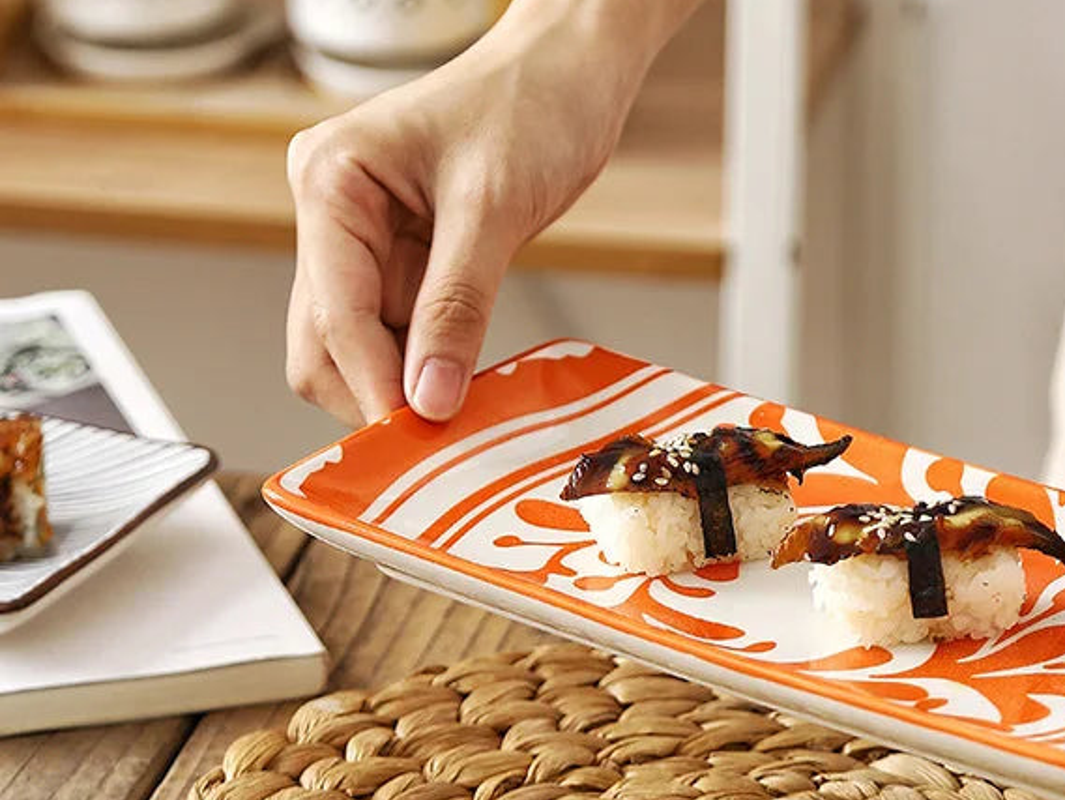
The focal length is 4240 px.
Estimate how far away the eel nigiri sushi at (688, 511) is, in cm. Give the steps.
Opposite edges: (563, 487), (842, 456)
True size: about 8.3 cm
Size in pixels = sqrt((842 - 563)^2 + (487 - 456)^2) = 281 px
Depth = focal length * true size / size in pixels = 4240 * 8.3 / 281 = 125.2 cm
